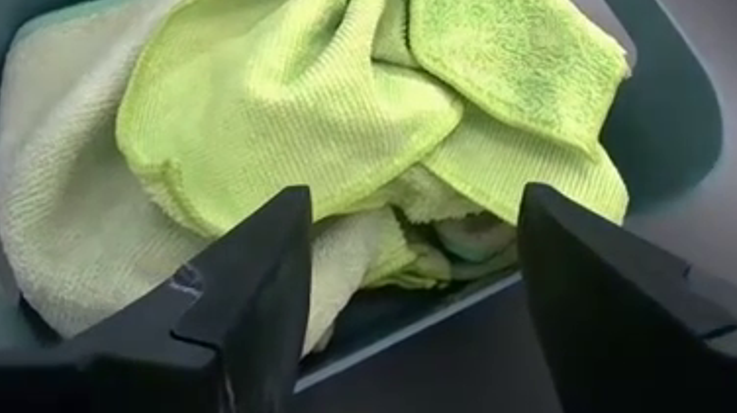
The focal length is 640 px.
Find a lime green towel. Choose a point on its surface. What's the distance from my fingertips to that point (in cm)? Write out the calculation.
Where the fingertips would meet: pixel (433, 223), depth ~ 10.9 cm
Lime green towel: pixel (396, 77), depth ~ 22.1 cm
Ahead = object depth - fingertip depth = 22.1 - 10.9 = 11.2 cm
Right of the fingertips ~ -0.2 cm
Down from the fingertips ~ -3.1 cm
Straight-line distance = sqrt(ahead**2 + right**2 + down**2) = sqrt(11.2**2 + (-0.2)**2 + (-3.1)**2) = 11.6 cm
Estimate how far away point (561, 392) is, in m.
0.090
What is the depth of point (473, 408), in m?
0.294
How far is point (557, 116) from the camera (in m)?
0.218
